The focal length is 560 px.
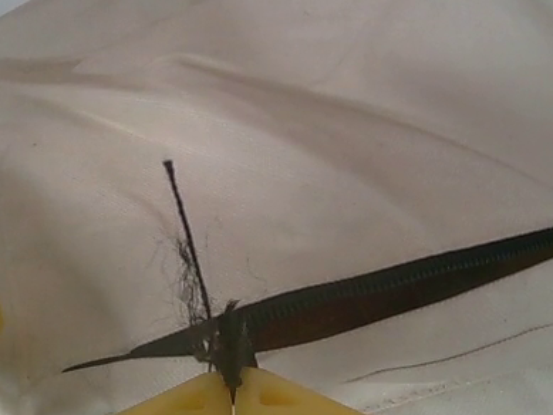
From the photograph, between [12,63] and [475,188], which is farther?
[12,63]

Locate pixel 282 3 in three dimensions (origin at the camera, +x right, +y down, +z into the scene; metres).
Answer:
(0.003, -0.099, 0.271)

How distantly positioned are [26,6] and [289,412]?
30.5cm

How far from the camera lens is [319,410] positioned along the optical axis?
7.7 centimetres

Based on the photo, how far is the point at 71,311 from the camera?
0.24 m

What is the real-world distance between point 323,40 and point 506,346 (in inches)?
5.95

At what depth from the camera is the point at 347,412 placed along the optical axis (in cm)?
7.6

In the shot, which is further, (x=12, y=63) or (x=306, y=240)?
(x=12, y=63)

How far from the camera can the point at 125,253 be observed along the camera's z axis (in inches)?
9.64

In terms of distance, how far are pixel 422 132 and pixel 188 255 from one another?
0.369ft

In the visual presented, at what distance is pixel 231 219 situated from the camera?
245 mm

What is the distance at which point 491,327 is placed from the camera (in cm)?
20.6

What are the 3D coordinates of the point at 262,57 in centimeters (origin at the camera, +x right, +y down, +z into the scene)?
(-0.7, -7.1, 26.4)

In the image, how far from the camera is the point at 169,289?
0.782 ft

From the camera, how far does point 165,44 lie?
274mm

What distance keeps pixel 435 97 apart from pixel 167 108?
12.0 centimetres

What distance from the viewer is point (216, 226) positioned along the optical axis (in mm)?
245

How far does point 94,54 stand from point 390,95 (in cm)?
14.9

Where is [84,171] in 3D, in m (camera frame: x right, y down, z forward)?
(-0.091, -0.017, 0.258)

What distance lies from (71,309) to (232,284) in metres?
0.07
